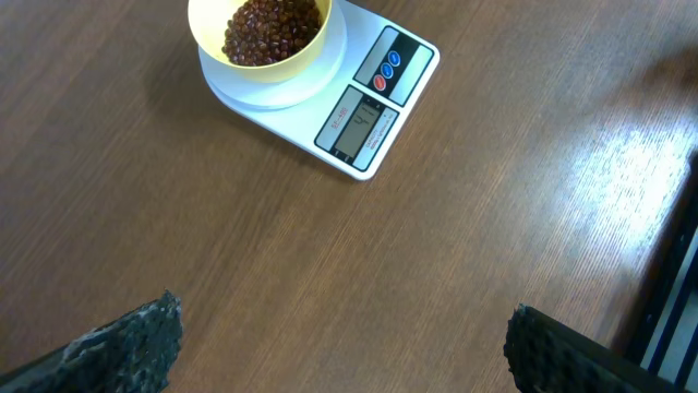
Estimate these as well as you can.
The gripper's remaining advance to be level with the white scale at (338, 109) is 10.3in.
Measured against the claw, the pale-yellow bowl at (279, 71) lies left.
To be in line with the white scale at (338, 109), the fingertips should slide 0.4in left.
